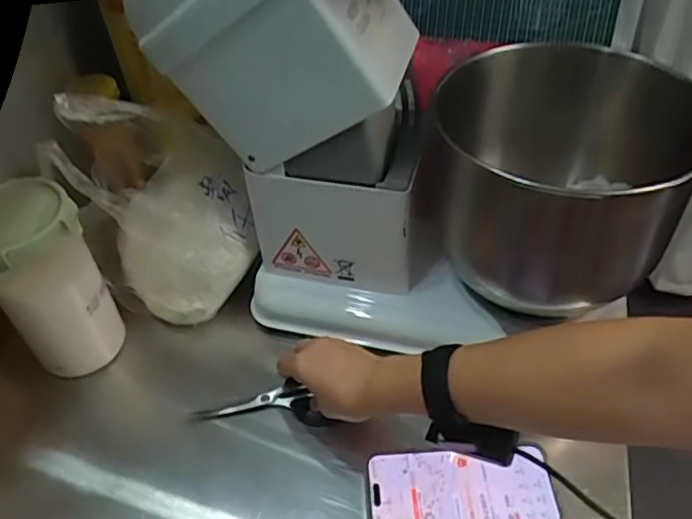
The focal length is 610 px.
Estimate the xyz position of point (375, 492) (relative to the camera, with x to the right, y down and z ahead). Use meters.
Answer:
(0.025, 0.203, 0.531)

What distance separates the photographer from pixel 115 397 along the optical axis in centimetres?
73.8

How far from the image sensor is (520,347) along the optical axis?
0.425 meters

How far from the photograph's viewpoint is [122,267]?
0.671m

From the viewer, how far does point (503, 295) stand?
552mm

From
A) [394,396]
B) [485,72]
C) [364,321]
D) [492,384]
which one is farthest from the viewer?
[364,321]

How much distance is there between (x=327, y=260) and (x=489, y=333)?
0.179 m

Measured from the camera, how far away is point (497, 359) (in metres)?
0.427

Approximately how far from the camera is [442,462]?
545mm

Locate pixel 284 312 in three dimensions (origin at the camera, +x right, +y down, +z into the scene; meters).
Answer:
(-0.065, 0.056, 0.647)

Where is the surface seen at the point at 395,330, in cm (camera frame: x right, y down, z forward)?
(5.2, 7.4, 63.2)

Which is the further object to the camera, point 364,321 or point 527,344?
point 364,321

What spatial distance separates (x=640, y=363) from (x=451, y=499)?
0.793 ft

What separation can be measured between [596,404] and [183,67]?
0.467 m

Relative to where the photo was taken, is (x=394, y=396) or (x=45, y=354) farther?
(x=45, y=354)

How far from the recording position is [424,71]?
0.647 m

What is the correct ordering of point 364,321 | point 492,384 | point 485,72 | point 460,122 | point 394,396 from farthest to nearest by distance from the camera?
point 460,122, point 364,321, point 485,72, point 394,396, point 492,384

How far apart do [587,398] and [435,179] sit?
0.774 feet

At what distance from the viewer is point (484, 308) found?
0.598 metres

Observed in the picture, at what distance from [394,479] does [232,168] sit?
32.8cm

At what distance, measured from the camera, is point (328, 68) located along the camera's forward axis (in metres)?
0.483

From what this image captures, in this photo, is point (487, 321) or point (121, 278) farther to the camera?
point (121, 278)

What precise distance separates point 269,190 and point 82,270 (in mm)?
199
